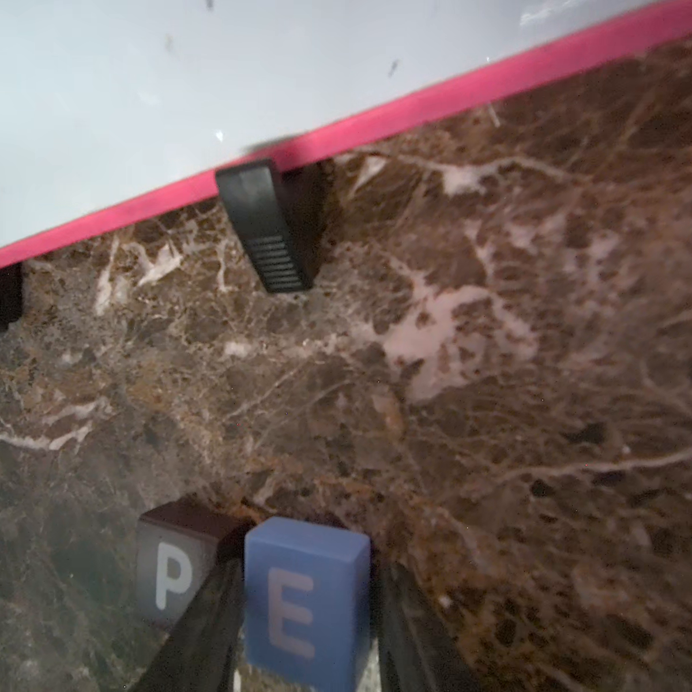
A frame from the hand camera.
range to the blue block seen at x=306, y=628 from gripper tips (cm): 1
